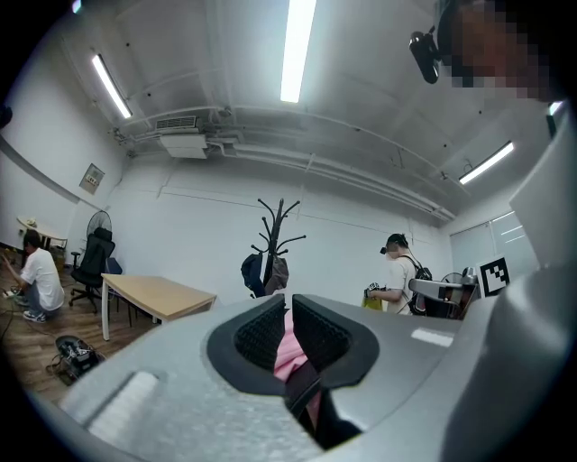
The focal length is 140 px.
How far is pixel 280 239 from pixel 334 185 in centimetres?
146.9

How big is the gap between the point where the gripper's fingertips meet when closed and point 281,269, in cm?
74.7

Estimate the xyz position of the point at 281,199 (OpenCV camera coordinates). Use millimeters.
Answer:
(-47, -219, 1017)

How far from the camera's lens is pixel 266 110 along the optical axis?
6.094 ft

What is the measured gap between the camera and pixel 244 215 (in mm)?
2111

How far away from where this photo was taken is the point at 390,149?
2.229 meters

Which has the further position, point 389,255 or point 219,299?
point 219,299

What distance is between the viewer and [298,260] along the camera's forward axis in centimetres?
198.0

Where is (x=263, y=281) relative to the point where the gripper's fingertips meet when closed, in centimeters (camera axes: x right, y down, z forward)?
(-15.8, 27.2, 69.7)

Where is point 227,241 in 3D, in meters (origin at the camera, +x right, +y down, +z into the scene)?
(-0.911, 0.192, 1.956)

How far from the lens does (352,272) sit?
2.012 meters

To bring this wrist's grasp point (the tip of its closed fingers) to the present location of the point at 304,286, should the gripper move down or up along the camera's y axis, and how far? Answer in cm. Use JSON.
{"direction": "down", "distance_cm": 78.1}

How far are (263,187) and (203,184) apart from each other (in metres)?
1.139

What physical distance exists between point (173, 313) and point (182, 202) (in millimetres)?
1983

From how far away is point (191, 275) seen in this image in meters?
1.736

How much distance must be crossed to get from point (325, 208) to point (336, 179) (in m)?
0.537

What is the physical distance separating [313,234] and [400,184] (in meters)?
2.424

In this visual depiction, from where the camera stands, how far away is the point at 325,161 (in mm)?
1822

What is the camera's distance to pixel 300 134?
6.584 ft

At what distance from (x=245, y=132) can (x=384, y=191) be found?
265.4 cm

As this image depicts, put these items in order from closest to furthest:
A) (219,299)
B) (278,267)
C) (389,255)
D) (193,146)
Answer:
(278,267)
(389,255)
(219,299)
(193,146)

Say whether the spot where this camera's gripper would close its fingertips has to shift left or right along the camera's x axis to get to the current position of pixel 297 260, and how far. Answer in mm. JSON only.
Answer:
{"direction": "right", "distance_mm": 139}

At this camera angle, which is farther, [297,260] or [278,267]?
[297,260]

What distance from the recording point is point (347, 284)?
1940 millimetres

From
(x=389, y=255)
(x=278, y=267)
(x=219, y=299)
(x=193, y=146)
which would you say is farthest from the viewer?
(x=193, y=146)

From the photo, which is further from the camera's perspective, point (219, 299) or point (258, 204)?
point (258, 204)

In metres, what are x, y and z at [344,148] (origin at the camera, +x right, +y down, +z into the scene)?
(1.081, -1.530, 2.266)
